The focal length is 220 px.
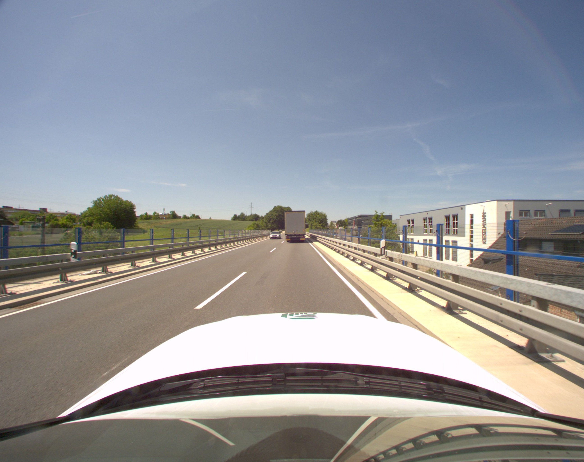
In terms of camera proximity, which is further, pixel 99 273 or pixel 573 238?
pixel 573 238

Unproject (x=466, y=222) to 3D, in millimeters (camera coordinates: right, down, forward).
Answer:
(42311, -1741, 54313)

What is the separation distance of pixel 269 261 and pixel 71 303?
7.28m

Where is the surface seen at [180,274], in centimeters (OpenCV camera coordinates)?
(-427, 164, 809)

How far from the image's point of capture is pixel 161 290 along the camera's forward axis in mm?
5993

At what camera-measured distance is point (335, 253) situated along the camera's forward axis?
1351cm

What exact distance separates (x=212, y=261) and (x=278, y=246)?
979 cm

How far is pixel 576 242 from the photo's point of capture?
17.2 m

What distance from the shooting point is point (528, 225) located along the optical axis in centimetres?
2420

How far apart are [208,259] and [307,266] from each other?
6.35 meters

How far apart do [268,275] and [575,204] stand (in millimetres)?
69929

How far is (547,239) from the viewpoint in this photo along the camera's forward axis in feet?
64.1

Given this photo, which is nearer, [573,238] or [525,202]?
[573,238]

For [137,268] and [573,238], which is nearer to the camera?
[137,268]

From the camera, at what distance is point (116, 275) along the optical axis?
25.4 feet

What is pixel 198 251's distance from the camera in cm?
1618

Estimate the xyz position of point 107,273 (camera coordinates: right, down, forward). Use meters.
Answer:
(-6.76, 1.53, 7.82)

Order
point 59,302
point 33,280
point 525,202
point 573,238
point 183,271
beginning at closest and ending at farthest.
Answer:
1. point 59,302
2. point 33,280
3. point 183,271
4. point 573,238
5. point 525,202

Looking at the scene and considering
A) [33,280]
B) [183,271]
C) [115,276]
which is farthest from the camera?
[183,271]

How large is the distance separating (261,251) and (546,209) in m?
61.9

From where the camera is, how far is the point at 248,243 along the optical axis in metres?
26.0

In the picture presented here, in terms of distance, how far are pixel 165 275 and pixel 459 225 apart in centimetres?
6761

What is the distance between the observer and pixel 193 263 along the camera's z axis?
11.1m
